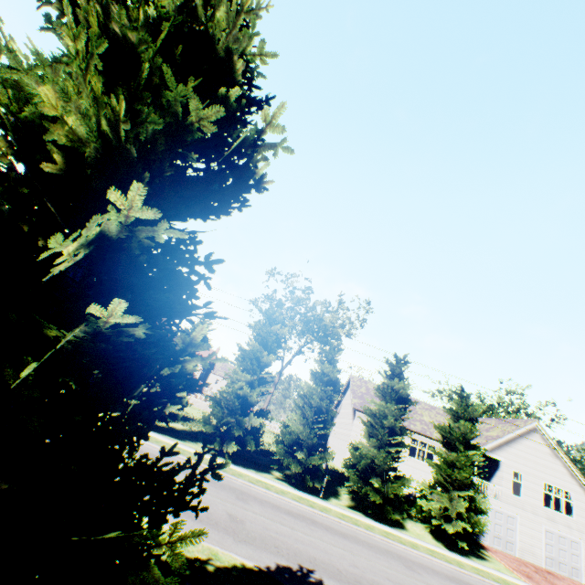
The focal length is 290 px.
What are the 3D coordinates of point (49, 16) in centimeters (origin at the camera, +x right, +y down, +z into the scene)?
(-273, -310, 329)

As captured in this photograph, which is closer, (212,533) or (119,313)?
(119,313)

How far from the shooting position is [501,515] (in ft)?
82.0

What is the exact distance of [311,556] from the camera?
1012cm

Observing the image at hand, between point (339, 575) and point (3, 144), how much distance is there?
1331 centimetres

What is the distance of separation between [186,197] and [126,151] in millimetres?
1528

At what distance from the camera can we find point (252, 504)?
1325 centimetres

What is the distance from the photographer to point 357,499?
2183 centimetres

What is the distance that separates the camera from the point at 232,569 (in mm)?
7344

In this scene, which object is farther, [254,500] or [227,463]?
[254,500]

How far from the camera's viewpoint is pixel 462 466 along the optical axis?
20.8 meters

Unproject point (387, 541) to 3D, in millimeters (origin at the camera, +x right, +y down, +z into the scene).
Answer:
(5092, 13405, 15742)

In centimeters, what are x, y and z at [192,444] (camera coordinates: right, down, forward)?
(-723, 1099, 2112)

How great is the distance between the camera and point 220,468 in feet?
12.0

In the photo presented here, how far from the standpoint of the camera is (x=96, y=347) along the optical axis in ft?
8.38

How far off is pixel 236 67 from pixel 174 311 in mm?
3409

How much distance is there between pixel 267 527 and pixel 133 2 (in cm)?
1465

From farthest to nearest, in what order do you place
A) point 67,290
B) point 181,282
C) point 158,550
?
1. point 181,282
2. point 67,290
3. point 158,550

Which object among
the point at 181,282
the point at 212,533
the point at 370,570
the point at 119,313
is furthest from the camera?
the point at 370,570

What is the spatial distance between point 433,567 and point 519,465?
60.5ft

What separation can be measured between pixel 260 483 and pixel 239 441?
13.3ft

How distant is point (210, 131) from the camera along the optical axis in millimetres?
3100

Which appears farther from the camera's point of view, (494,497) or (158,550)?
(494,497)
